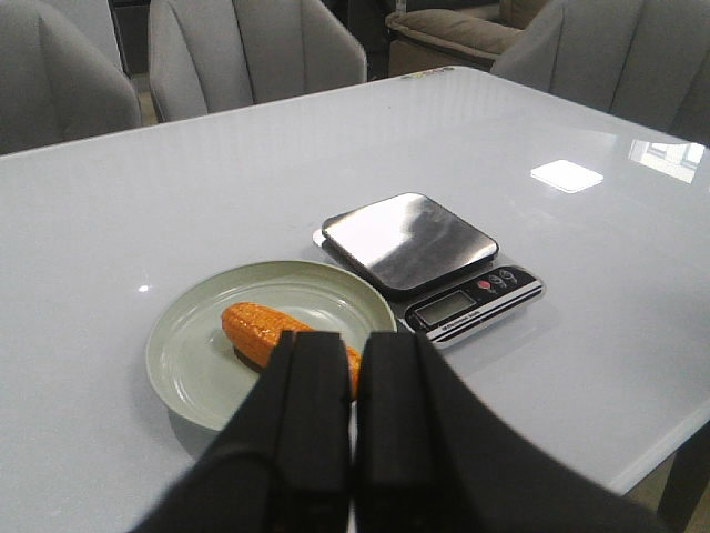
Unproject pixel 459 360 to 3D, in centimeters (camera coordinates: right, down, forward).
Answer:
(8.7, 9.9, 45.7)

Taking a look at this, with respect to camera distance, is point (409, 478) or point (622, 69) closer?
point (409, 478)

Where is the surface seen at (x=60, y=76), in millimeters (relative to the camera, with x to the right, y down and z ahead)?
(-540, -303, 1004)

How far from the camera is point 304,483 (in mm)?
72

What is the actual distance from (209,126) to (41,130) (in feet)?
1.26

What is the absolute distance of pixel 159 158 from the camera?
78.7 centimetres

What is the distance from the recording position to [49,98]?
101.8cm

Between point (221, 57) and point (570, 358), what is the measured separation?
101.2 cm

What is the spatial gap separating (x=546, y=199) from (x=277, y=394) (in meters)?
0.66

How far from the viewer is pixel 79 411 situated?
40.9 centimetres

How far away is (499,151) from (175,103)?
0.66 m

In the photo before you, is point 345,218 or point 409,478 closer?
point 409,478

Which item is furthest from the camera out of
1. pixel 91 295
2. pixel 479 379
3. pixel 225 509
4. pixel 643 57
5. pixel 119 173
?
pixel 643 57

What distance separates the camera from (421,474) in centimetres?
7.6

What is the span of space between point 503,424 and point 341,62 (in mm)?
1240

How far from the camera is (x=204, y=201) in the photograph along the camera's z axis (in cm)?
68.0

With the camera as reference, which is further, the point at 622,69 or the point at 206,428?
the point at 622,69

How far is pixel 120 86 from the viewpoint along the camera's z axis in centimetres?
101.3

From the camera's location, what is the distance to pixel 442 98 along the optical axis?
1006 mm

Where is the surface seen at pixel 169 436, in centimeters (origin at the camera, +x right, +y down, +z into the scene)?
(-13.3, 13.9, 39.0)

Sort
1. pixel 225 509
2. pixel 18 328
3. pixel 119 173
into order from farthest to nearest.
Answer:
pixel 119 173
pixel 18 328
pixel 225 509

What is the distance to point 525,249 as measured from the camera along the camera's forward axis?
1.958 ft

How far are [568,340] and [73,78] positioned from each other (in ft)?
3.14
